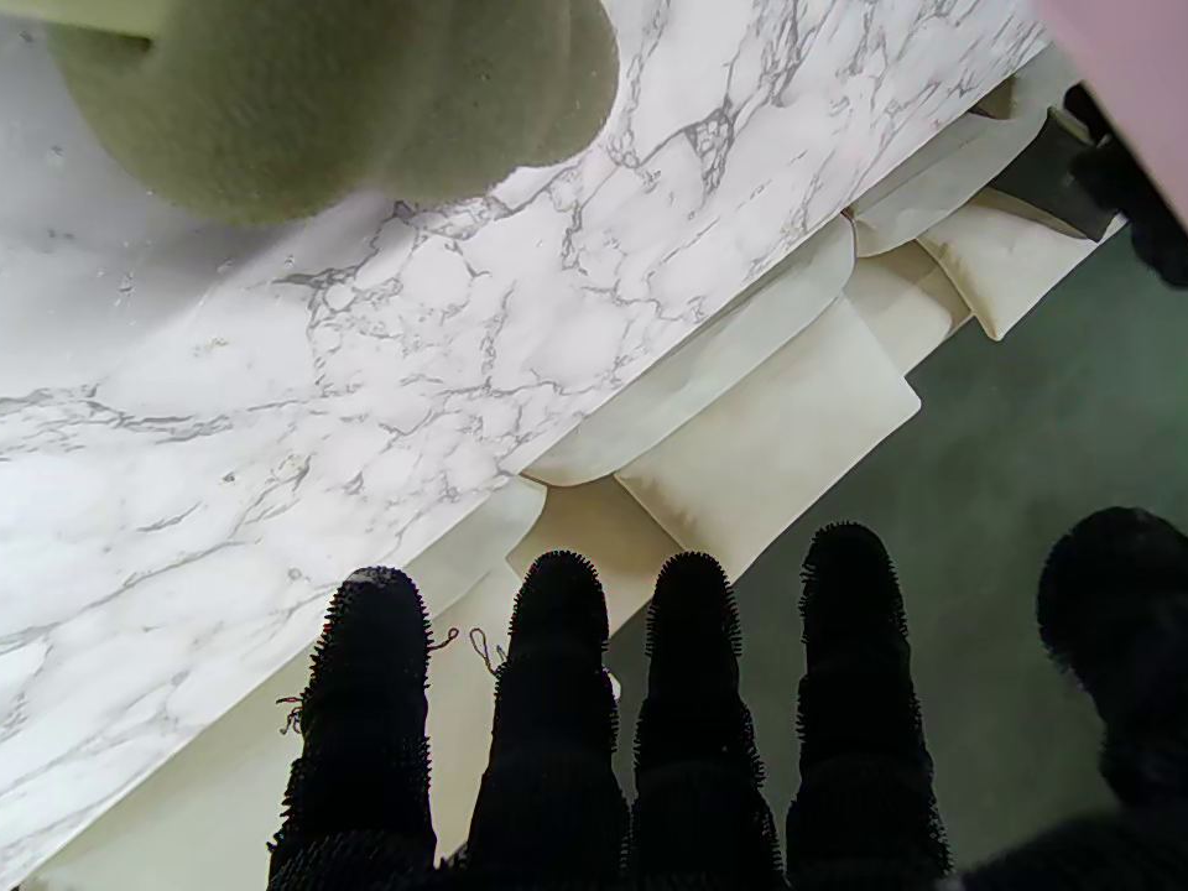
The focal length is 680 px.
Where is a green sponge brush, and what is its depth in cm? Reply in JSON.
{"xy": [290, 103], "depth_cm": 7.4}
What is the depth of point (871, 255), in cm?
75.9
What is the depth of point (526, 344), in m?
0.310
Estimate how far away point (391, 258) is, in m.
0.195
